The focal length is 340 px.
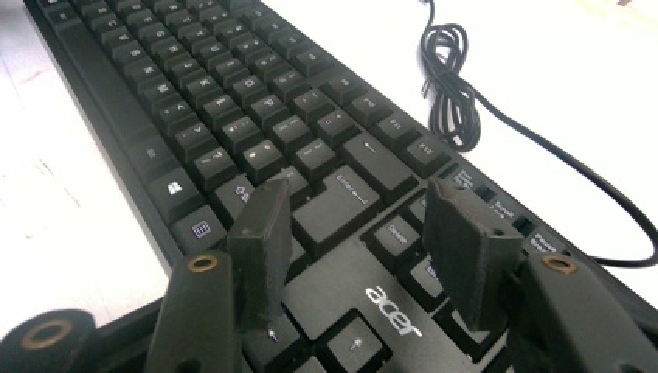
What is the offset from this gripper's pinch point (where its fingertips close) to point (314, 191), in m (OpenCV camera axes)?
(-0.015, -0.004, 0.033)

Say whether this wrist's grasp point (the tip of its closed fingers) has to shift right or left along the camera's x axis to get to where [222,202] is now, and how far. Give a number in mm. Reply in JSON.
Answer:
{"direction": "left", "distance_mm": 51}

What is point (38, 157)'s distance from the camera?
0.169m

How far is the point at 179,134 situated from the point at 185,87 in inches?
1.33

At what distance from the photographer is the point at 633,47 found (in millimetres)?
261

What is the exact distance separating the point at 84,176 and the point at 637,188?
0.928ft

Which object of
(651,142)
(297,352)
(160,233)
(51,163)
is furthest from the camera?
(651,142)

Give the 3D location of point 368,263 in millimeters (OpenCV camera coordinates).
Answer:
(15, 29, 127)

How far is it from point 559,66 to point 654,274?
6.14 inches

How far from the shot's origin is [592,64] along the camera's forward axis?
24.3 cm

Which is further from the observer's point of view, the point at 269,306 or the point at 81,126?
the point at 81,126

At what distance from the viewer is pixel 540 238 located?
0.425 feet

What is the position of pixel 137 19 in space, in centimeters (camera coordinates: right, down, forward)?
(-11.9, -10.3, 20.8)

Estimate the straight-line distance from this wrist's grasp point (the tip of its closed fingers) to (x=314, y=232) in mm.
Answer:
25

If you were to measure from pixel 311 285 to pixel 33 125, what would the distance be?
0.179 meters

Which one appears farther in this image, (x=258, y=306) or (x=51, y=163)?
(x=51, y=163)

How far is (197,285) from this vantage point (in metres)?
0.062

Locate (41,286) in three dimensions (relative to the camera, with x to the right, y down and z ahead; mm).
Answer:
(-114, 40, 133)

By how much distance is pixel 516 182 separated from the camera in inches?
6.83

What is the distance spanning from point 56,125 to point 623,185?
0.306 meters

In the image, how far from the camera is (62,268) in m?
0.137

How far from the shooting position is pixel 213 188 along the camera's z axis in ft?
0.468

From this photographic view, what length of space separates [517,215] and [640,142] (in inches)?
5.17

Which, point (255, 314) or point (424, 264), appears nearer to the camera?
point (255, 314)

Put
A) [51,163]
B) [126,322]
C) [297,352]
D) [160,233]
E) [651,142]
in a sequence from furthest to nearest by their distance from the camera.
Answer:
[651,142]
[51,163]
[160,233]
[297,352]
[126,322]

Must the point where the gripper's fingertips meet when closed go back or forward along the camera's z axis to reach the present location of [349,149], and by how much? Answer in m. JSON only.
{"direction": "forward", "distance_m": 0.039}

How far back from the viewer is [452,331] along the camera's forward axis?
114mm
